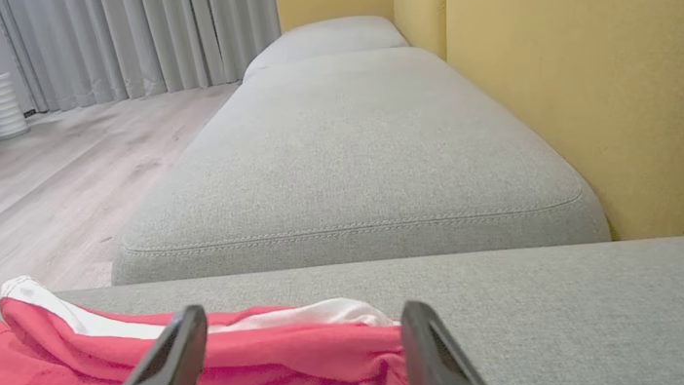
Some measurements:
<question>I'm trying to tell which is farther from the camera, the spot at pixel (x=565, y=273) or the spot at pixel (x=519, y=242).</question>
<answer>spot at pixel (x=519, y=242)</answer>
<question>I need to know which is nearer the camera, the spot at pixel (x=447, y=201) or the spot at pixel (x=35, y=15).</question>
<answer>spot at pixel (x=447, y=201)</answer>
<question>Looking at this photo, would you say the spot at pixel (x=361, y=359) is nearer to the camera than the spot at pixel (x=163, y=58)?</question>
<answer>Yes.</answer>
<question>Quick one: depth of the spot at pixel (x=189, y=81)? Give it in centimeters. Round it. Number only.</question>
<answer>363</answer>
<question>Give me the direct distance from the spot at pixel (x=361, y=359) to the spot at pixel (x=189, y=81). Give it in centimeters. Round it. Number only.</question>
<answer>376</answer>
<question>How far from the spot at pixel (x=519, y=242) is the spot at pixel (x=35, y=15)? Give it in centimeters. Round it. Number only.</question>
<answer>398</answer>
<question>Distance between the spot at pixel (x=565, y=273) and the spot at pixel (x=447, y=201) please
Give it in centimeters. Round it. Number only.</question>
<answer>21</answer>
